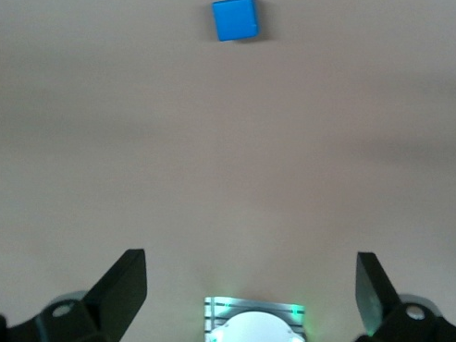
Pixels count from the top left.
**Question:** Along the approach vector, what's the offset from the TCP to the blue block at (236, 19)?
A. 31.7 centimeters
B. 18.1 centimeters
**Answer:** A

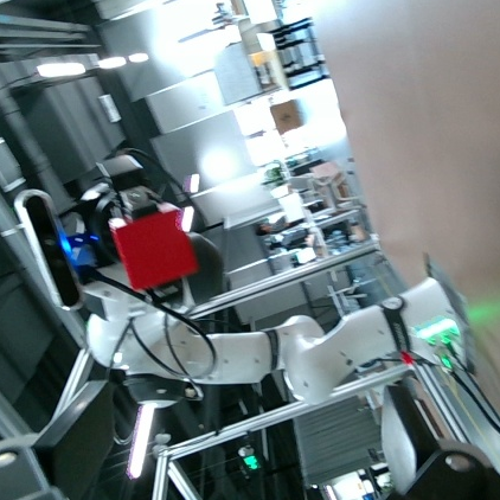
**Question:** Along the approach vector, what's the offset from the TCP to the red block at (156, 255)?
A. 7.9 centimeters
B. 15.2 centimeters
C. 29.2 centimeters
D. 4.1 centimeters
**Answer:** B

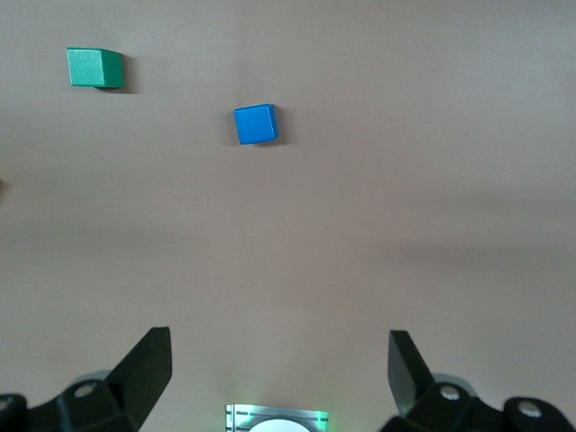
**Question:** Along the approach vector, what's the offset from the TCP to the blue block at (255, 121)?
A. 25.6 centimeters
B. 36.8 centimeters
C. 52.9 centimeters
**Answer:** B

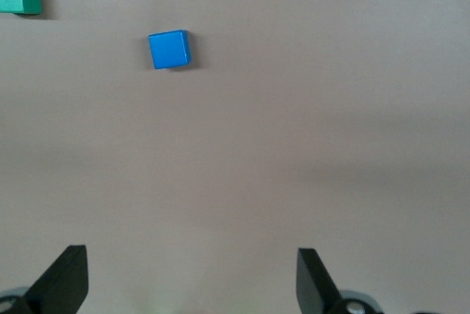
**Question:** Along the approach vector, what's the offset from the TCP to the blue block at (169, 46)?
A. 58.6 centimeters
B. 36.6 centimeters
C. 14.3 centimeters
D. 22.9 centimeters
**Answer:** B

